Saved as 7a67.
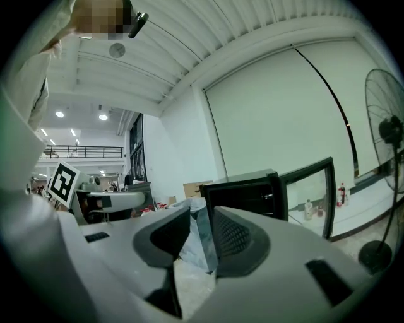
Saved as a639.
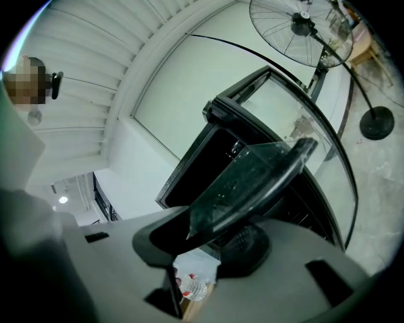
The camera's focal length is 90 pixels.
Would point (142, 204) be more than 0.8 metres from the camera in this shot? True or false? True
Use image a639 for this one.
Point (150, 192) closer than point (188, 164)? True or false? False
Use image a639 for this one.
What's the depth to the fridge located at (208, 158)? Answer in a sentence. The range from the camera to the fridge located at (208, 158) is 0.27 metres.
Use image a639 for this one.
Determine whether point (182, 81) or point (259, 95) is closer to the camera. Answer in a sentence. Weighing point (182, 81) against point (259, 95) for camera distance, the nearer is point (259, 95).
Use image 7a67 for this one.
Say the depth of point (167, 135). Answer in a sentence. Seen from the camera, point (167, 135) lies at a depth of 1.90 metres.
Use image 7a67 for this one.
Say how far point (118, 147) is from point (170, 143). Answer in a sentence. The vector from point (118, 147) to point (170, 143) has a length of 5.85 metres.
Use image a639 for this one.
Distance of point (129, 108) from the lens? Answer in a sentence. Seen from the camera, point (129, 108) lies at a depth of 1.29 metres.
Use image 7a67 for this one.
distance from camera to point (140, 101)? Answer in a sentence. Measured from the camera, point (140, 101) is 1.66 metres away.
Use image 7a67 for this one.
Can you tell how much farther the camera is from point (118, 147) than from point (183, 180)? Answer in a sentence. Taking point (183, 180) as the reference, point (118, 147) is farther away by 3.51 metres.
